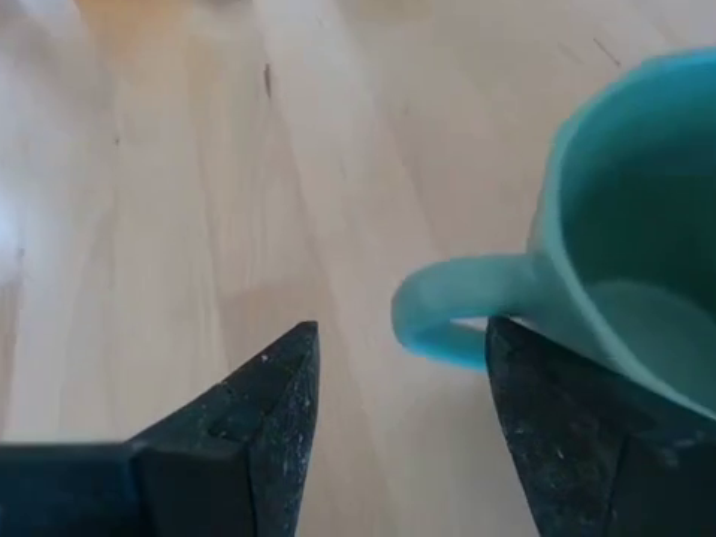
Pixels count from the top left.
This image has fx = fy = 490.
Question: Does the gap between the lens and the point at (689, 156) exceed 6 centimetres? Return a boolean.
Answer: true

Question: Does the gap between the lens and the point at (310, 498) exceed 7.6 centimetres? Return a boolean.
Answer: true

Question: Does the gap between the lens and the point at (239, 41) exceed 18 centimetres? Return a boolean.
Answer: true

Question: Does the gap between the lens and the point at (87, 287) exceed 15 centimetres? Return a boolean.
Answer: true

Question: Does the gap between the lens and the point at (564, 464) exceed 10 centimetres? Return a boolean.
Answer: false

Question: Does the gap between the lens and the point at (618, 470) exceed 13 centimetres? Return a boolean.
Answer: false

